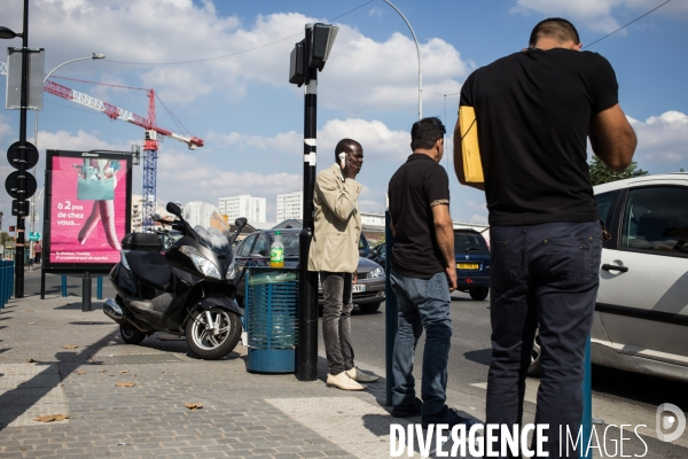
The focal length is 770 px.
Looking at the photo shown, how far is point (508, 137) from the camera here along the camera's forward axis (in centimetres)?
297

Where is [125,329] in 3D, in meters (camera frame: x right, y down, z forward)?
(-2.64, 1.21, 9.35)

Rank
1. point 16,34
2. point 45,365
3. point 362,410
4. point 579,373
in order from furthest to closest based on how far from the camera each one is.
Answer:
point 16,34
point 45,365
point 362,410
point 579,373

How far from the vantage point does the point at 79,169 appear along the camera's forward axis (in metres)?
15.0

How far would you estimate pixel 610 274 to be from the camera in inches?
247

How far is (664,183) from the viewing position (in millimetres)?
6176

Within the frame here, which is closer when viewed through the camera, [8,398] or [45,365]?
[8,398]

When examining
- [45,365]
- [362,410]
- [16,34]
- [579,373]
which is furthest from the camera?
[16,34]

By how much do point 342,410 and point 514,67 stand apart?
307 centimetres

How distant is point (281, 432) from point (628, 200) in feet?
11.9

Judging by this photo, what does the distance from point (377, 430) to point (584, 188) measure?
2381 mm

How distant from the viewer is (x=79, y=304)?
15.9 m

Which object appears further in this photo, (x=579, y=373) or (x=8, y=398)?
(x=8, y=398)

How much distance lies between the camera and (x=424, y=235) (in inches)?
190

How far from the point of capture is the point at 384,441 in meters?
4.47

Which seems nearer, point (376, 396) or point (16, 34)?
point (376, 396)

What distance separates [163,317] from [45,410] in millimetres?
3045

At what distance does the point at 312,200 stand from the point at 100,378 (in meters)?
2.35

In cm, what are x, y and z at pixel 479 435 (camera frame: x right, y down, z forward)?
(82, 124, 464)

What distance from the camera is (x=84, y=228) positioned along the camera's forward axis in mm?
15141

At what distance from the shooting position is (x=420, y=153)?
5082 mm

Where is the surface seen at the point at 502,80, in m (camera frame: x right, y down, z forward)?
(0.62, -0.58, 3.00)

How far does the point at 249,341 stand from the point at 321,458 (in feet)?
10.1
